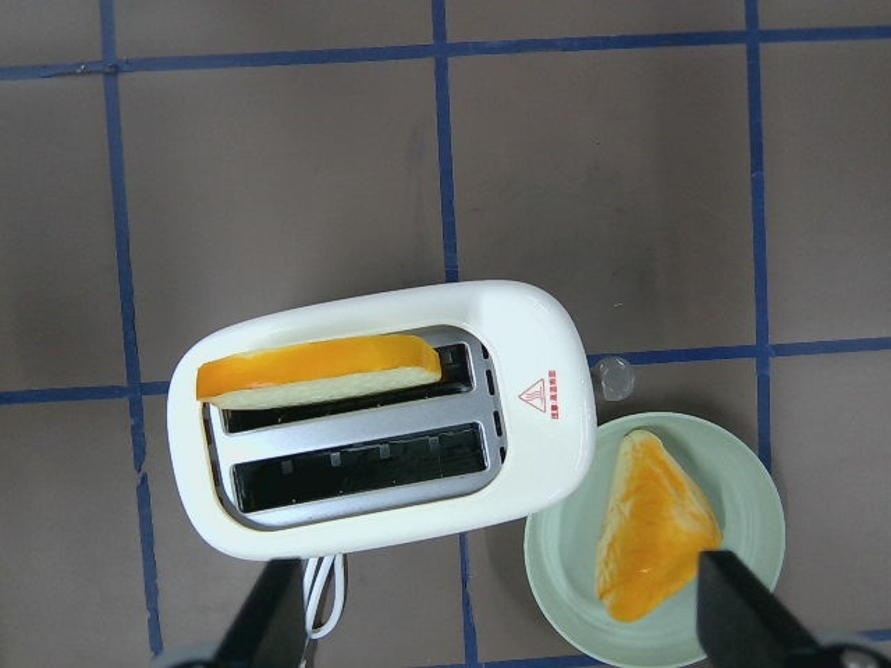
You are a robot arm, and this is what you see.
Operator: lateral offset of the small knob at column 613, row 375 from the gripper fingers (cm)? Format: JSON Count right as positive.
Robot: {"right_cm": 7.8}
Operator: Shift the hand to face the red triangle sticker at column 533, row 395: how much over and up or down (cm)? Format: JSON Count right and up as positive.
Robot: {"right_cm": 3.1, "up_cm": 1.0}
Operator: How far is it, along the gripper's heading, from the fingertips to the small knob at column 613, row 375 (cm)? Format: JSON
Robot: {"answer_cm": 19.8}
